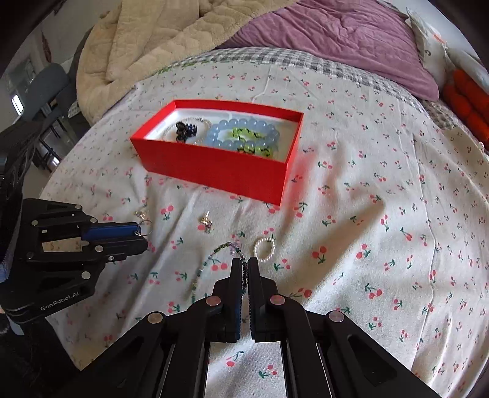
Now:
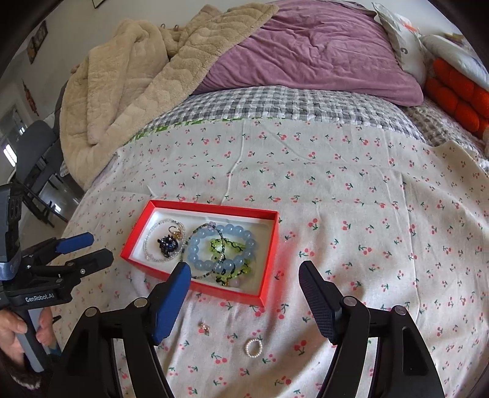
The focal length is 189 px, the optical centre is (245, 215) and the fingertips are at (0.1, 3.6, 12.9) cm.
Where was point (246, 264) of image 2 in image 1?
[268, 148]
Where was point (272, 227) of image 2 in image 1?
[296, 127]
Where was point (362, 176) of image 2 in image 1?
[376, 123]
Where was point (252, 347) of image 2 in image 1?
[262, 247]
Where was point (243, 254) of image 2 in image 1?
[266, 140]
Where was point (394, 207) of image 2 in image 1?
[405, 155]
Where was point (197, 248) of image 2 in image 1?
[217, 134]
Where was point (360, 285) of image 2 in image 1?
[380, 199]
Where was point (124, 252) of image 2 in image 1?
[136, 135]
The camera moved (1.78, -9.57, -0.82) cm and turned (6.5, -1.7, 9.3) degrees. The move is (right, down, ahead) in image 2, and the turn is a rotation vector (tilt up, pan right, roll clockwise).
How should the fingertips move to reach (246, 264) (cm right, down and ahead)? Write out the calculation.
Same point in image 1: (268, 148)
Lens distortion: small
Corrected for the turn = (268, 148) rotated by (-6.5, 1.7, -9.3) degrees = (264, 168)
Shift in y = 168 - 264 = -96 px
Pixels from centre = 168 - 215 = -47 px
Depth = (focal length × move down - pixels from centre × move ahead) / shift = (189 × (-9.57) - (-47) × (-0.82)) / (-96) = (-1808.73 - 38.54) / (-96) = -1847.27 / (-96) = 19.2 cm
Right of the camera = (x - centre x) × depth / focal length = (246 - 245) × 19.2 / 189 = 0.1 cm
Down from the camera = (y - centre y) × depth / focal length = (264 - 215) × 19.2 / 189 = 5.0 cm
Offset = (right, down, depth) - fingertips = (0.1, 5.0, 19.2) - (0.1, 3.6, 12.9) = (0.0, 1.4, 6.3) cm
Between the fingers? no
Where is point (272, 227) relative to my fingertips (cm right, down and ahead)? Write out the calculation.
Same point in image 1: (296, 127)
Lens distortion: too large to triangulate
Estimated depth ≈ 19.9 cm
Right of the camera = (x - centre x) × depth / focal length = (272 - 245) × 19.9 / 189 = 2.8 cm
Down from the camera = (y - centre y) × depth / focal length = (227 - 215) × 19.9 / 189 = 1.3 cm
Offset = (right, down, depth) - fingertips = (2.8, 1.3, 19.9) - (0.1, 3.6, 12.9) = (2.7, -2.3, 7.0) cm
Between the fingers? no
